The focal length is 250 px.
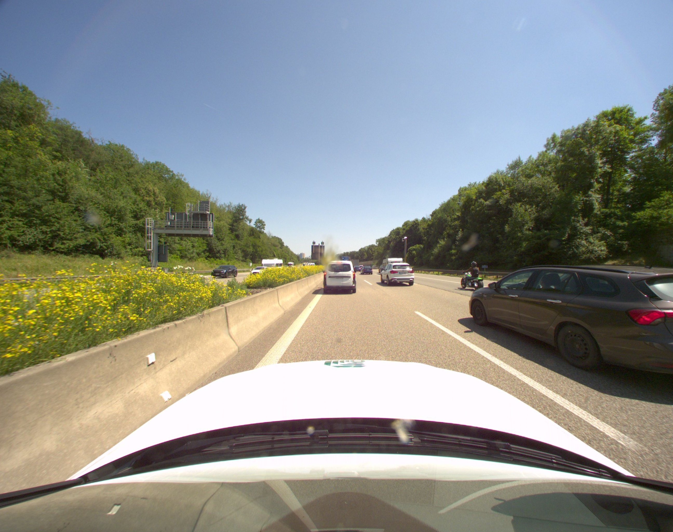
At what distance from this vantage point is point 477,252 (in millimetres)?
40610

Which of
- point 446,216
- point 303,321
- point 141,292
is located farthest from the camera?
point 446,216

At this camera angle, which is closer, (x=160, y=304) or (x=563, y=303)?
(x=160, y=304)

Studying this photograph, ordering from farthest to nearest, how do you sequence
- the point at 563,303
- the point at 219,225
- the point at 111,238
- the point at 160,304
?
the point at 219,225 → the point at 111,238 → the point at 563,303 → the point at 160,304

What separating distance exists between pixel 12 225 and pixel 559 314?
40876 millimetres

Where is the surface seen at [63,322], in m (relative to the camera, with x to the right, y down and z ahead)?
(-2.33, 0.48, 2.12)

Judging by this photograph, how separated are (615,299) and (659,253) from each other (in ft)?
108

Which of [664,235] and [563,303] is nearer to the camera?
[563,303]

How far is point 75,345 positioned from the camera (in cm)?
214

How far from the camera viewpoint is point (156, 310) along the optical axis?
3.06m

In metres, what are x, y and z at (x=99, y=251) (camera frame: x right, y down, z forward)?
(-31.21, -1.69, 32.53)

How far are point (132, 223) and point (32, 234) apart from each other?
15.3 metres

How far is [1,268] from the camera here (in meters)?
19.6

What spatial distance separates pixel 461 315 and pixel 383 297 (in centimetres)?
461

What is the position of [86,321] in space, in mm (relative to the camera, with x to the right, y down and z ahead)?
(-2308, 506, 2285)

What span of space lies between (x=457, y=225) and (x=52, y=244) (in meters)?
63.2

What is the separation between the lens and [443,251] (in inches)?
2052

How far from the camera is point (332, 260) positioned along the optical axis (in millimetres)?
13403

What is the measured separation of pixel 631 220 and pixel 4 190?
62.1 meters

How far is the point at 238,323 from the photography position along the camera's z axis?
489 cm

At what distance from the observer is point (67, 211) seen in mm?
27882

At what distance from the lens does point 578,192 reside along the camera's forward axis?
28087 mm

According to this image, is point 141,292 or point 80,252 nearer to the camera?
point 141,292
